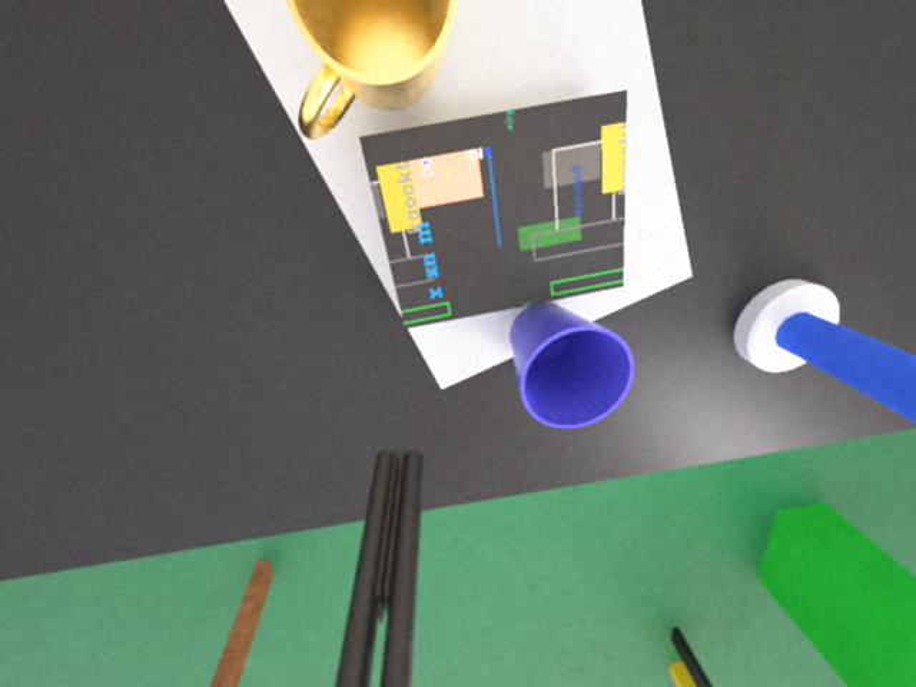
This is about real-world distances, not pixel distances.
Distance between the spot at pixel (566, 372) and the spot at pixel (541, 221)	0.14 m
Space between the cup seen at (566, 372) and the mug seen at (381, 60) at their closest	0.17 m
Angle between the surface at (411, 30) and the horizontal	0°
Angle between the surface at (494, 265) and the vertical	90°
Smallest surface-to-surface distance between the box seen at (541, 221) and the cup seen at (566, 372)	0.01 m
